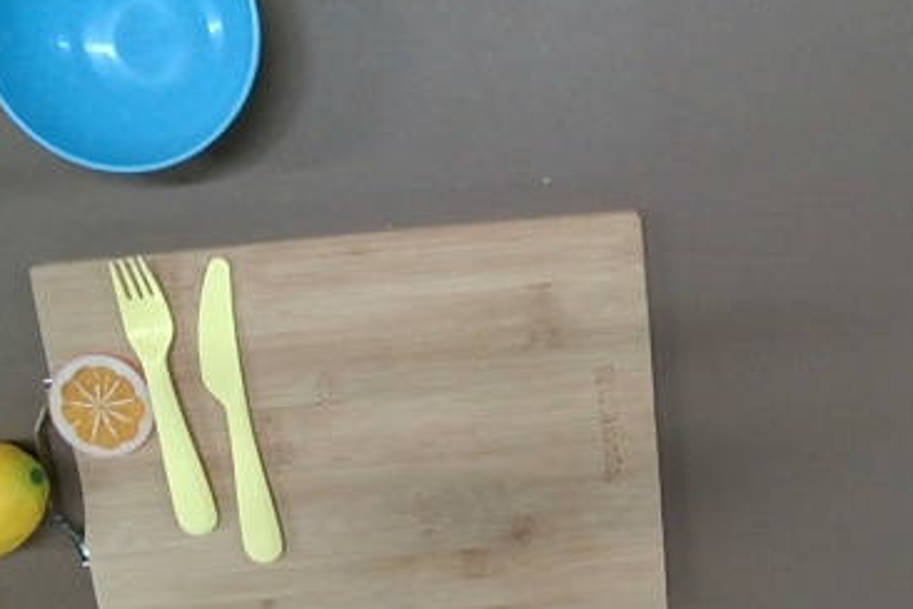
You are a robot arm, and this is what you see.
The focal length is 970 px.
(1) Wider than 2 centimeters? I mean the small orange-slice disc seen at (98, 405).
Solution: Yes.
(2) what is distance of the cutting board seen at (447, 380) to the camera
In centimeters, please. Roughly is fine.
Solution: Close to 54 centimeters.
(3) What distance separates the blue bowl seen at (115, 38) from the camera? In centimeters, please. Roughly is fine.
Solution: 50 centimeters, roughly.
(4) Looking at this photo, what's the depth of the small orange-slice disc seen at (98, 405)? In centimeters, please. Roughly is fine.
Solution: That's 53 centimeters.
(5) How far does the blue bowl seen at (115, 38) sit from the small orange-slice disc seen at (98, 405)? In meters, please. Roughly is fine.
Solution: Somewhere around 0.20 meters.
